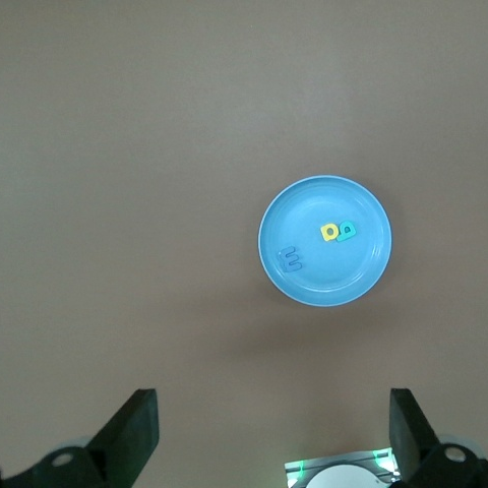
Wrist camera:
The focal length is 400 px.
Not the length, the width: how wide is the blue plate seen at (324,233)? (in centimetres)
around 19.7 cm
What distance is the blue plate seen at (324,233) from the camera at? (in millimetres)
around 600 mm
